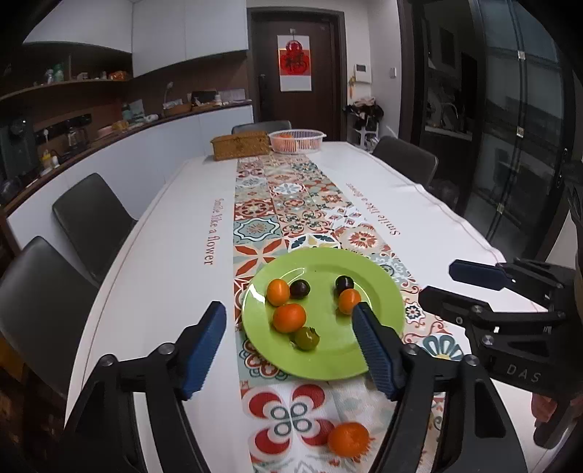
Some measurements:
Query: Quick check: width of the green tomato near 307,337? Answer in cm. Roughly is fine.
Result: 3 centimeters
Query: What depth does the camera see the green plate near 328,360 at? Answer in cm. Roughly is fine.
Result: 23 centimeters
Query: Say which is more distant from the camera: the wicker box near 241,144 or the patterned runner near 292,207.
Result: the wicker box
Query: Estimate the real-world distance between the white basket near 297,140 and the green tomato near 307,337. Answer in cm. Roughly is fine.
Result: 87 centimeters
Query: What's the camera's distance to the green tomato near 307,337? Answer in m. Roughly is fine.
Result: 0.24 meters
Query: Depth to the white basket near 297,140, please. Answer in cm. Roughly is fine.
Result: 90 centimeters
